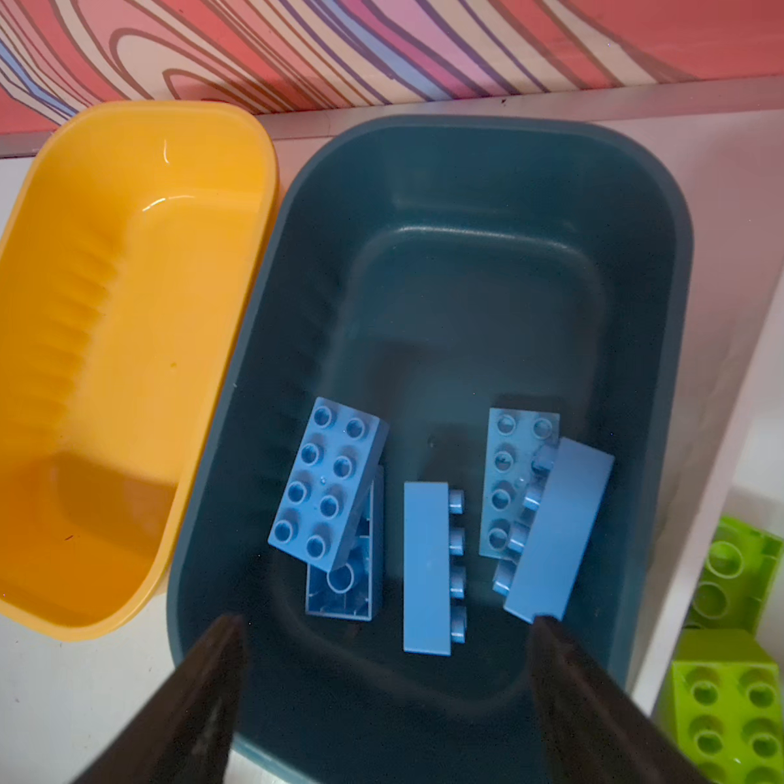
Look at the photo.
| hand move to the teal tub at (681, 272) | 105 millimetres right, 54 millimetres up and 88 millimetres forward |
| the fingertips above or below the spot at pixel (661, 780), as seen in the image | above |
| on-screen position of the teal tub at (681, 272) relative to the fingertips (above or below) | above |
